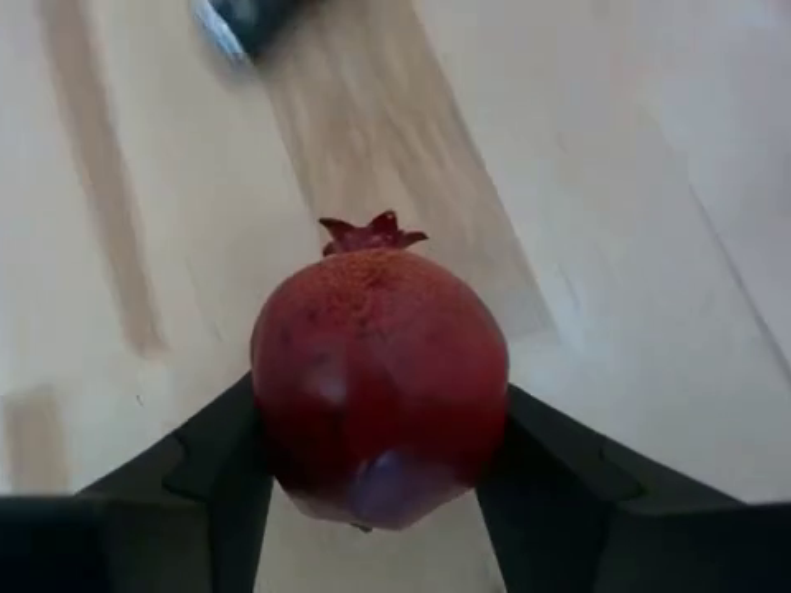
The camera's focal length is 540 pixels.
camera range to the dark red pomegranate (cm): 7
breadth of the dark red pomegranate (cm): 4
